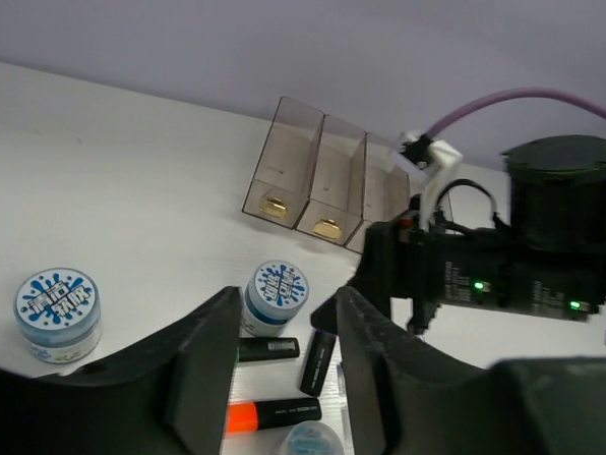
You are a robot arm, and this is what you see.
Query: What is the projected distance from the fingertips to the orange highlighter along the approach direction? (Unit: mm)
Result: 40 mm
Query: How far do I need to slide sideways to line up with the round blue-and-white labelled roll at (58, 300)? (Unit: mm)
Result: 199 mm left
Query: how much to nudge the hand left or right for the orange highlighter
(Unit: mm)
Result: 30 mm left
